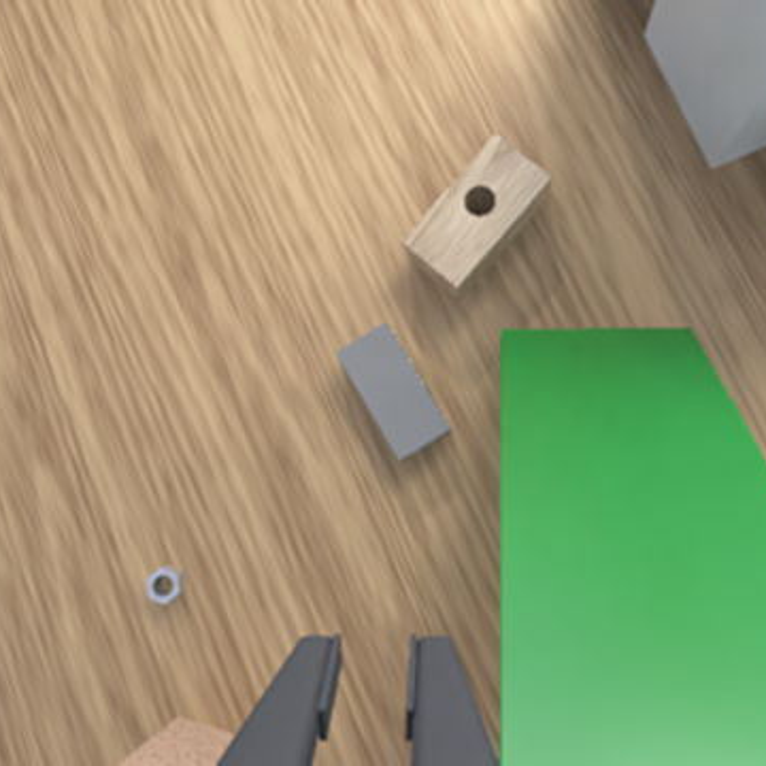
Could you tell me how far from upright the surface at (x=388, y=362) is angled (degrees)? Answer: 90°
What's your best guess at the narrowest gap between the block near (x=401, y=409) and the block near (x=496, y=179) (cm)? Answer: 3 cm
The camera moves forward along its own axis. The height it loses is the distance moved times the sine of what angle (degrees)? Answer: 77°
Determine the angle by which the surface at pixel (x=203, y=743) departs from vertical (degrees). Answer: 0°
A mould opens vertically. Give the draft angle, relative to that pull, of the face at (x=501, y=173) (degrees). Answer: 90°
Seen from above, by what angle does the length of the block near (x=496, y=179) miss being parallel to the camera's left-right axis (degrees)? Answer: 49°
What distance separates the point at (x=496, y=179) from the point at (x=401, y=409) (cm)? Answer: 12 cm
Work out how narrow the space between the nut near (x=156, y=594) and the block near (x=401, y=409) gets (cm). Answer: 13 cm
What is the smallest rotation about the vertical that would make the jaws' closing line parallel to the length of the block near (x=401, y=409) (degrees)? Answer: 58°
